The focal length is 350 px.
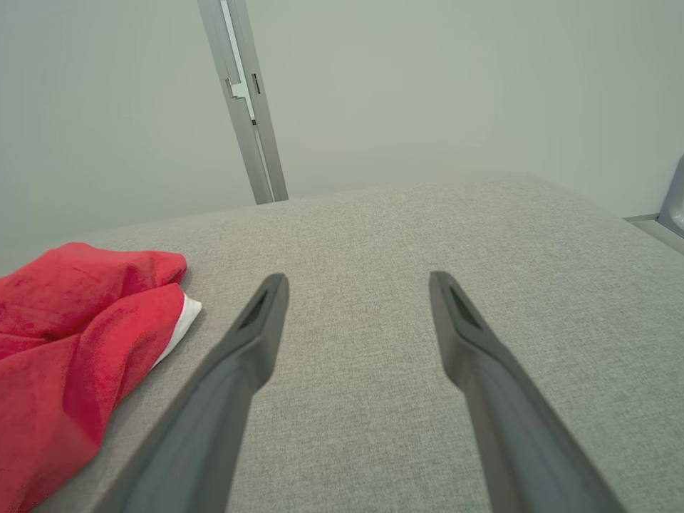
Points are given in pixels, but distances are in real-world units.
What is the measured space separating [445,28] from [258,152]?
1.412ft

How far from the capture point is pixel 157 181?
740 millimetres

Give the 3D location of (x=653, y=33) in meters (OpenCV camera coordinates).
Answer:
(0.620, -0.444, 0.658)

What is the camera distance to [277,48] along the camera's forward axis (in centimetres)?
64.0

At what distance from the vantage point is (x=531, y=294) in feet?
0.874

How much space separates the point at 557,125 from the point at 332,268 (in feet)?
2.328

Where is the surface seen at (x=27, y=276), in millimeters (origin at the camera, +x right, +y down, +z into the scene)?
(-187, 12, 204)

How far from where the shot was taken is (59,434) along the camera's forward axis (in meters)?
0.171

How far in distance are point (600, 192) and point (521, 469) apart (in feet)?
3.319

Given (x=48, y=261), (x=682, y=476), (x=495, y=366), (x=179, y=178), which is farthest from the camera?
(x=179, y=178)

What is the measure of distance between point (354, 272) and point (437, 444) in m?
0.155

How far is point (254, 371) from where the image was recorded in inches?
3.19

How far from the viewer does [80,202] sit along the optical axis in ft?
2.459

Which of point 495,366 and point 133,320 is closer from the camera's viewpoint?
point 495,366

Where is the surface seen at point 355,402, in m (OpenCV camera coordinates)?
(0.008, 0.086, 0.208)

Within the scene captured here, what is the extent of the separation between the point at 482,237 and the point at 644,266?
5.20 inches

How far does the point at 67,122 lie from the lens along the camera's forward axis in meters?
0.664

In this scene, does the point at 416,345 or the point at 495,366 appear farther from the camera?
the point at 416,345

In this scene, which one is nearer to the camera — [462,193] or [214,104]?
[462,193]

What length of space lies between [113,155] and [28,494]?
70.2 centimetres

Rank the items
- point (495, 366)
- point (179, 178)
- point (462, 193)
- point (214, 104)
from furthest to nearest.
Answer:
point (179, 178) → point (214, 104) → point (462, 193) → point (495, 366)

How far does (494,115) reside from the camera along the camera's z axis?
0.730m

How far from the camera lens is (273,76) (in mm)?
664
